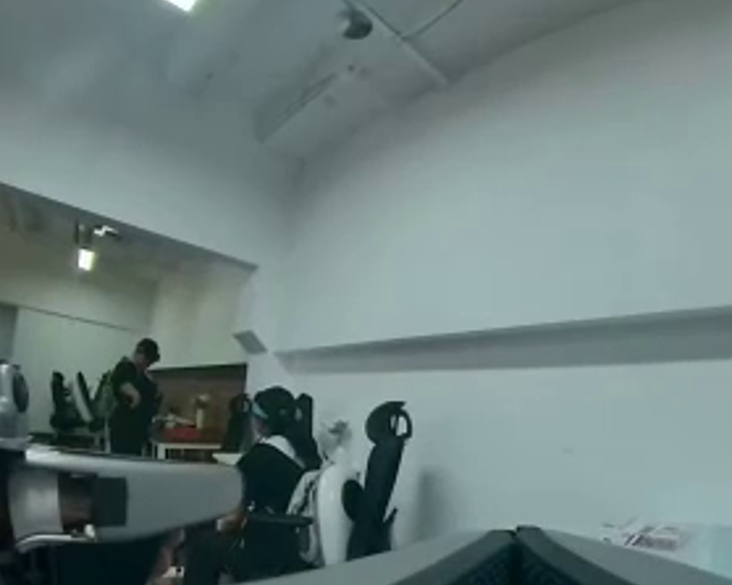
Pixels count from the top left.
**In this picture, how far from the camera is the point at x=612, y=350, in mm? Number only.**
1254

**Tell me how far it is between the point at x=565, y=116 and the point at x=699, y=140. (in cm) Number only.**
61.5

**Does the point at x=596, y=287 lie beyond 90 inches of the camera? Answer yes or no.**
No

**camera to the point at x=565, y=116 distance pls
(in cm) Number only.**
153.3

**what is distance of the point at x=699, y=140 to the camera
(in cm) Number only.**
103.6

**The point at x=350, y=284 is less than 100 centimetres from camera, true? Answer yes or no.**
No

